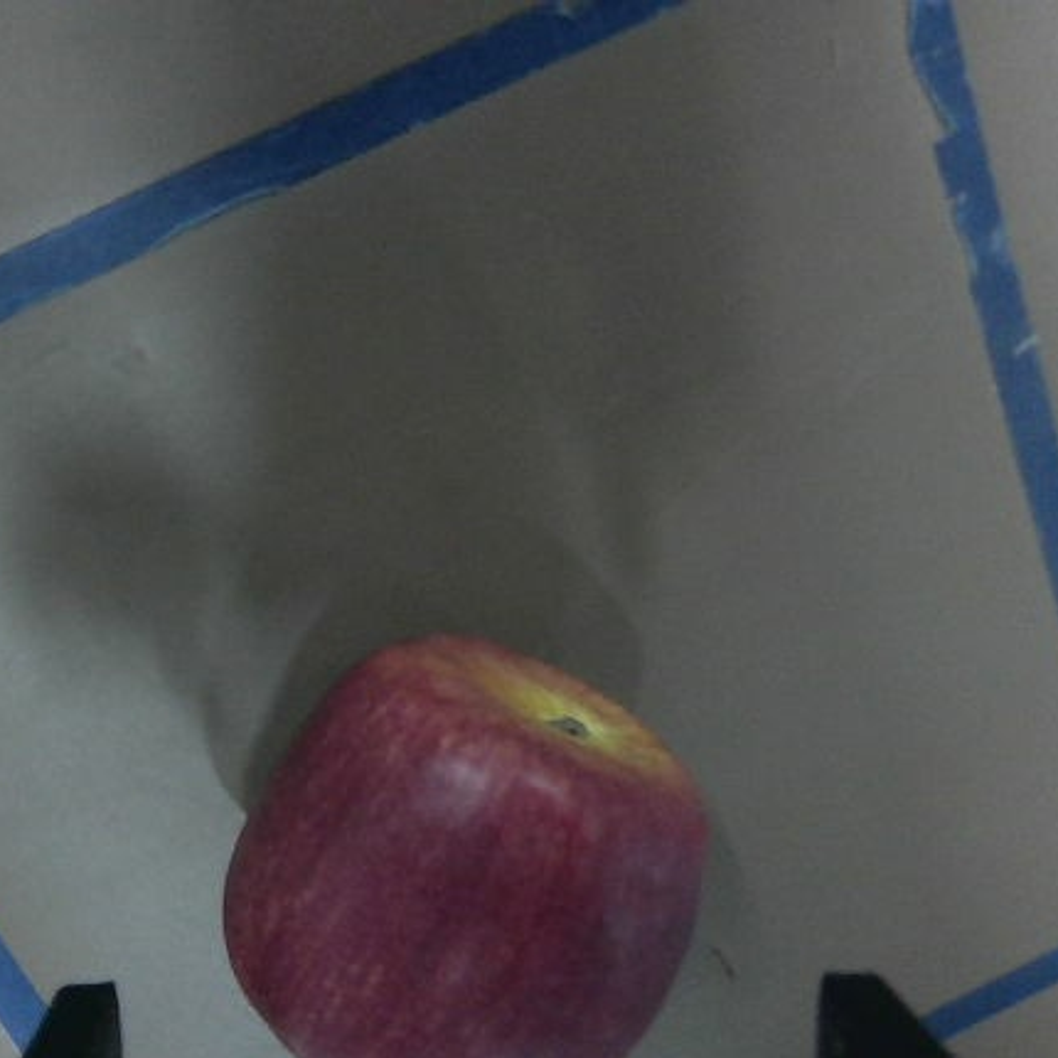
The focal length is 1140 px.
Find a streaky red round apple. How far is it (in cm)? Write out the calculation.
Pixel: (461, 886)
Edges: (271, 779), (663, 1000)
Size in the image = √((663 − 271)² + (1000 − 779)²) = 450 px
True size ≈ 7.4 cm
Depth = focal length × true size ÷ size in the image = 1140 × 7.4 ÷ 450 = 18.7 cm
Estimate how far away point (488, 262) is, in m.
0.20
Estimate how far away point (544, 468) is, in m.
0.21
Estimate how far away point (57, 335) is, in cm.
19.2
